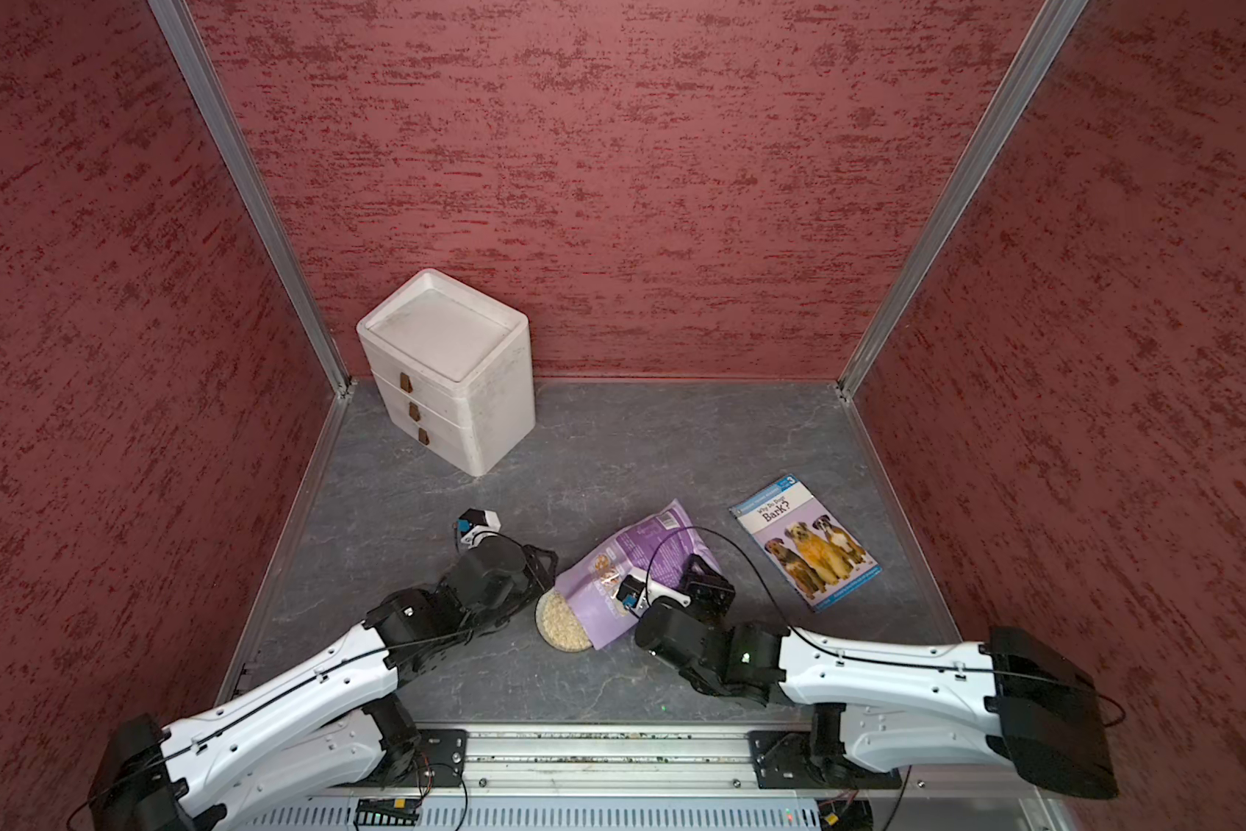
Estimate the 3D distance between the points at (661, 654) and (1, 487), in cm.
69.9
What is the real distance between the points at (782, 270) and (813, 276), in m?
0.07
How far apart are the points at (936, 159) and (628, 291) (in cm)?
55.4
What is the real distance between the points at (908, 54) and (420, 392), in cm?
91.0
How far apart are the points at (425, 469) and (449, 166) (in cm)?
55.8
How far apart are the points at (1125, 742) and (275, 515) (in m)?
1.31
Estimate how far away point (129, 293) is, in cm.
67.3
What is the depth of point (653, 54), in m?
0.76
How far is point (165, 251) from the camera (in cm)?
73.1
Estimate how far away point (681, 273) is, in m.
1.05
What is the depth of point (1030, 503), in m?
0.78
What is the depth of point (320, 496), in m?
1.04
